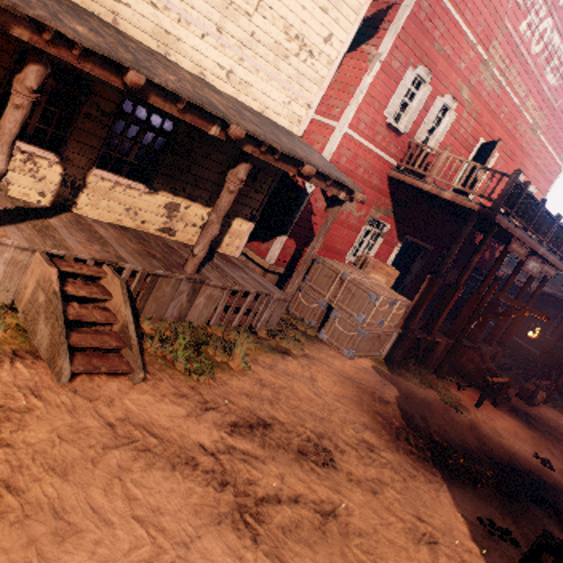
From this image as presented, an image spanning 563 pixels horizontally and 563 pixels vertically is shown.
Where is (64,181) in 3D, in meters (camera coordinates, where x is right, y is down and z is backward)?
(-3.85, -1.77, -8.43)

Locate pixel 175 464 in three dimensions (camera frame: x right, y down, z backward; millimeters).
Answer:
(-1241, 2047, -5845)

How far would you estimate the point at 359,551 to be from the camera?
20.8 feet

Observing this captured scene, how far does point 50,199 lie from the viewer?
8.42 metres

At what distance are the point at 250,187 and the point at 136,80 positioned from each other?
5.92m

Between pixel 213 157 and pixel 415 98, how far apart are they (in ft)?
23.1

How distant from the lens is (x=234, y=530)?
215 inches

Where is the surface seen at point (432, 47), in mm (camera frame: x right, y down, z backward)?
(3922, -6317, -14080)

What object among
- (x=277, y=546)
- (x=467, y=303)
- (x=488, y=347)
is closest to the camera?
(x=277, y=546)

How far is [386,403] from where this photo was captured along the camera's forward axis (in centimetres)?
1178

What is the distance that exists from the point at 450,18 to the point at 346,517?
12.7 meters

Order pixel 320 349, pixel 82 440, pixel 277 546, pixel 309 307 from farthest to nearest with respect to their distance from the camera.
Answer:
pixel 309 307
pixel 320 349
pixel 277 546
pixel 82 440

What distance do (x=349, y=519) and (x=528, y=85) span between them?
56.9ft

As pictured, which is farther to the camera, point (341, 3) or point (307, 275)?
point (307, 275)

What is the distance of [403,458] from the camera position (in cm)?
957

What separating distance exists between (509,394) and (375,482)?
1202cm

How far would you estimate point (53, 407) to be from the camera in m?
5.48

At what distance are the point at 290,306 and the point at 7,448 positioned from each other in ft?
33.8

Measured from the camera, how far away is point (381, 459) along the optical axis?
9.00 meters

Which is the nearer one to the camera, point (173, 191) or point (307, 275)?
point (173, 191)

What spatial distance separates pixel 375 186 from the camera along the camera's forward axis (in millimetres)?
15587

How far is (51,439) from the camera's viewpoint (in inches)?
198

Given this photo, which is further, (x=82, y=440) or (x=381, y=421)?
(x=381, y=421)
